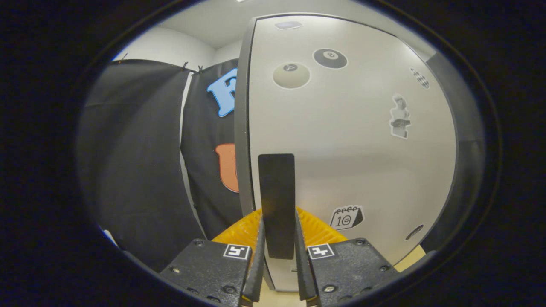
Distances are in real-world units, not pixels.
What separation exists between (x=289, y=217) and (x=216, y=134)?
0.737m

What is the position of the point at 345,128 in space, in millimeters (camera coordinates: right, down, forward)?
(72, -37, 131)

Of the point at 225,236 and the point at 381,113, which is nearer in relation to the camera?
the point at 225,236

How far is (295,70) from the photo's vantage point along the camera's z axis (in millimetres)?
132

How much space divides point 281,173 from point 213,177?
72.8cm

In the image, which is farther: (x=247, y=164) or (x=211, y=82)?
(x=211, y=82)

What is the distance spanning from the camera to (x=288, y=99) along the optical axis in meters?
0.137

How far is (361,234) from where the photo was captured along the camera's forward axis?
0.139m

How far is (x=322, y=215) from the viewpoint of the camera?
14.4cm

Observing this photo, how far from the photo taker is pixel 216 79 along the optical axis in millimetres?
723

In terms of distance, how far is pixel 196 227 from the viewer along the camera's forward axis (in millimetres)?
739

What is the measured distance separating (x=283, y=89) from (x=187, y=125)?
86.1 cm

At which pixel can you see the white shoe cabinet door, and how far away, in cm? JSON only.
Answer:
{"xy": [349, 149], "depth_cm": 13.3}

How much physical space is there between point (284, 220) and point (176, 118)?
97.5 centimetres

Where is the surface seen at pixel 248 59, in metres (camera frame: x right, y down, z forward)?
(-0.039, -0.155, 0.141)

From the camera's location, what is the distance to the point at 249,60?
5.55 inches

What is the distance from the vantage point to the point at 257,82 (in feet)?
0.461
